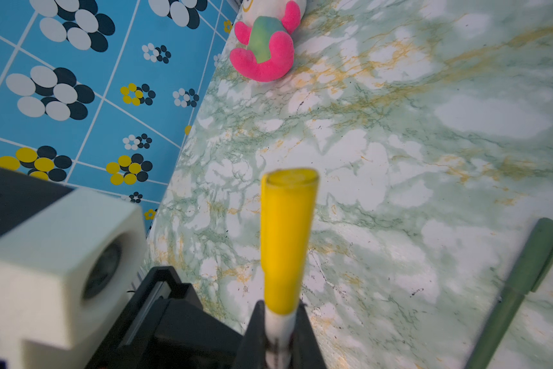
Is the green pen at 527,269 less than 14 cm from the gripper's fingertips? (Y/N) N.
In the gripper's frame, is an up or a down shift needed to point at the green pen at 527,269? Down.
